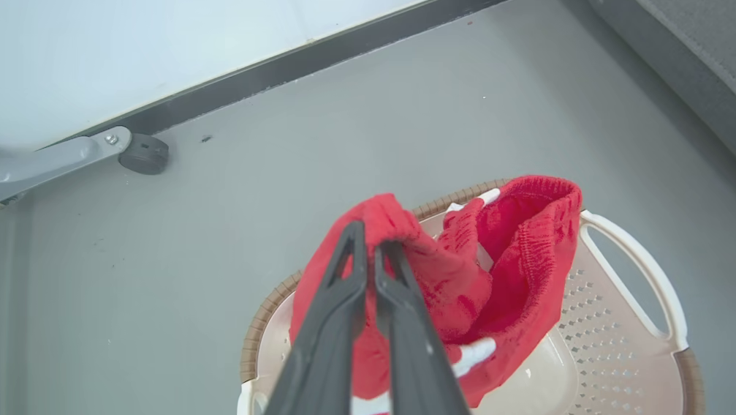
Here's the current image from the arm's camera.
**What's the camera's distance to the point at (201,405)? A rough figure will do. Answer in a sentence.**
The point at (201,405) sits 401 millimetres from the camera.

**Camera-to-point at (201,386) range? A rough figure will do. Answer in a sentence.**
The camera depth at the point at (201,386) is 409 millimetres.

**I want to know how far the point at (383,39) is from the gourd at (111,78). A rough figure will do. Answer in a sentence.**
I don't see any gourd in this image.

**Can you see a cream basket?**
Yes.

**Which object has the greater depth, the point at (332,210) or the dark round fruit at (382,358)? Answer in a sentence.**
There isn't a dark round fruit in this view.

